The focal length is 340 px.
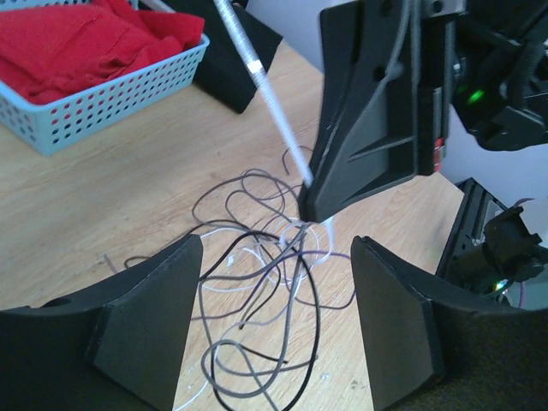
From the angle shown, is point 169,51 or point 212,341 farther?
point 169,51

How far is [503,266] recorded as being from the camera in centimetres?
47.5

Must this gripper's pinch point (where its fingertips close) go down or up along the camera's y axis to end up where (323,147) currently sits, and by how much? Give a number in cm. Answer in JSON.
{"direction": "up", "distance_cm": 4.8}

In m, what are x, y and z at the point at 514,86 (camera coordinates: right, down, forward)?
(0.168, -0.084, 0.233)

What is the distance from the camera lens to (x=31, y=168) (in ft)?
1.219

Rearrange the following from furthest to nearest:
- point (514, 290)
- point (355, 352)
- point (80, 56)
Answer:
point (514, 290)
point (80, 56)
point (355, 352)

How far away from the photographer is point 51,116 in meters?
0.344

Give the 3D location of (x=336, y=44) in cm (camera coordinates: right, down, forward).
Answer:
(3.5, -9.1, 18.7)

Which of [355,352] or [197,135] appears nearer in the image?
[355,352]

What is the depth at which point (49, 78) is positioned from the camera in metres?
0.395

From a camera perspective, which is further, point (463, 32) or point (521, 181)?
point (521, 181)

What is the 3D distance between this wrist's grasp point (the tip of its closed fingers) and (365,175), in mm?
79

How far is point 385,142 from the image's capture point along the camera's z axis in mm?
190

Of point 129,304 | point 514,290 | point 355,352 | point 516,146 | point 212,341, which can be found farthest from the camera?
point 514,290

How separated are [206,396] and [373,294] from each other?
271 mm

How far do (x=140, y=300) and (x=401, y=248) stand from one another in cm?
52.7

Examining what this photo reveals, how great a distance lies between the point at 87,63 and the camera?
40.6 centimetres

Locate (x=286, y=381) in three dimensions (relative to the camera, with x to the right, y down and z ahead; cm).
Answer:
(1.3, 18.6, 35.4)

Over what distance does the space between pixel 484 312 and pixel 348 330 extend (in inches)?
15.26

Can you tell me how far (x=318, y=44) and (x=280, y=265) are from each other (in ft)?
2.029

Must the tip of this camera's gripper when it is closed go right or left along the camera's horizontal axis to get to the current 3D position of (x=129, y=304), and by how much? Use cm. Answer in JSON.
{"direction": "left", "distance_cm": 2.8}

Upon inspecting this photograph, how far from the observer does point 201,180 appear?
462 mm

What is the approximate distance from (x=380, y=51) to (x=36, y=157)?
390 mm

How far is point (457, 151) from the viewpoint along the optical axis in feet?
2.545

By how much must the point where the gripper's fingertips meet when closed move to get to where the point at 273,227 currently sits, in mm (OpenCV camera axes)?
(5, 11, 316)

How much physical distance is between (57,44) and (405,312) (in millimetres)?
517

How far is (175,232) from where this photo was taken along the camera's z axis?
1.315ft
